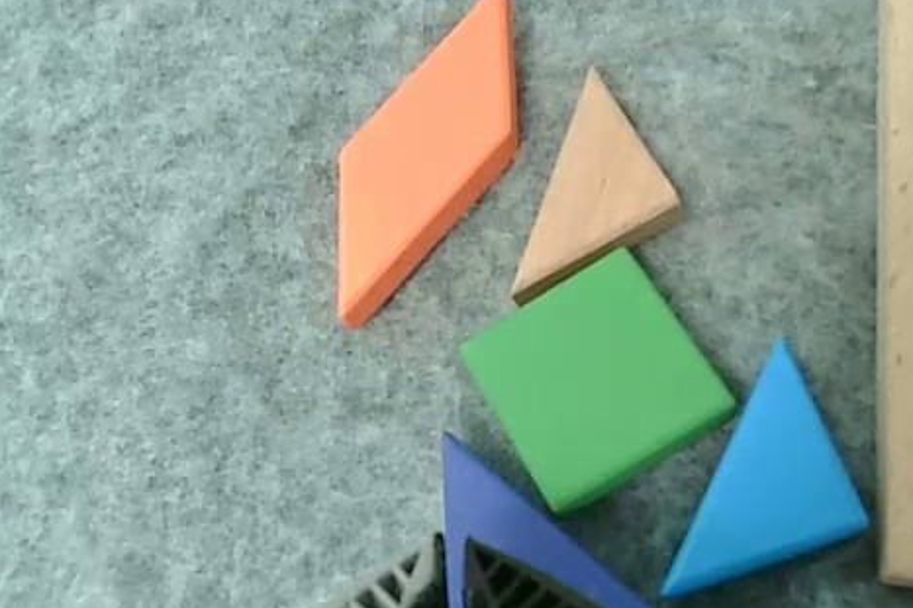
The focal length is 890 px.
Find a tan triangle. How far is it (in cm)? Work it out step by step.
Position in the image: (596, 187)
Edges: (549, 183), (671, 227)
Span in pixels = sqrt((671 - 549)^2 + (227 - 183)^2) = 130 px
Real span: about 2.4 cm
Distance = focal length * real span / span in pixels = 890 * 2.4 / 130 = 16.4 cm
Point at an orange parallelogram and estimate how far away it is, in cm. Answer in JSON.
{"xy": [426, 150], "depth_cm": 17.2}
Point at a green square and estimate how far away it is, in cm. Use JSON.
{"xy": [596, 377], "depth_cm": 15.0}
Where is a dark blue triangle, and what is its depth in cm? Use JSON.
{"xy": [510, 534], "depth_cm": 14.4}
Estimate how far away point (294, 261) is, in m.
0.176
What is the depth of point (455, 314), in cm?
16.8
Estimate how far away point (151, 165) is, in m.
0.185
